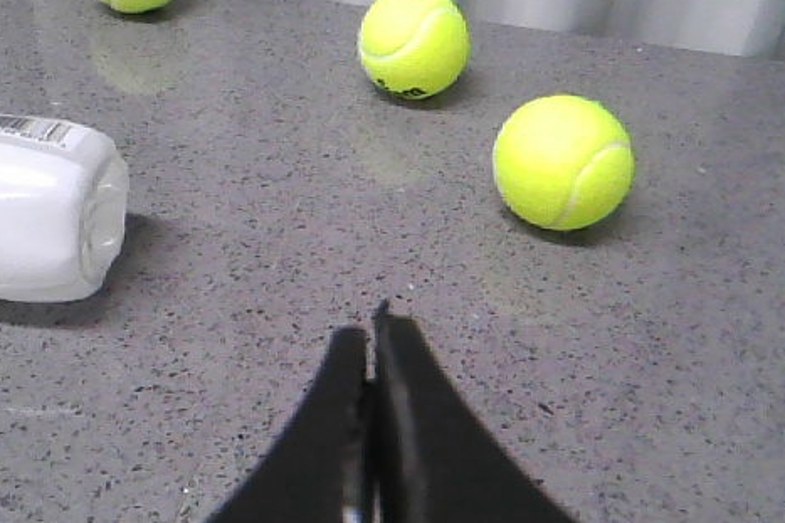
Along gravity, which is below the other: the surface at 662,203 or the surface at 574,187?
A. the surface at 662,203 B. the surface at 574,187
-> A
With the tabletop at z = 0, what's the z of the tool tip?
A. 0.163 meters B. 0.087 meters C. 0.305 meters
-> A
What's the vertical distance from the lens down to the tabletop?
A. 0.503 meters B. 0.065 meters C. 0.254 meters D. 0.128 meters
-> C
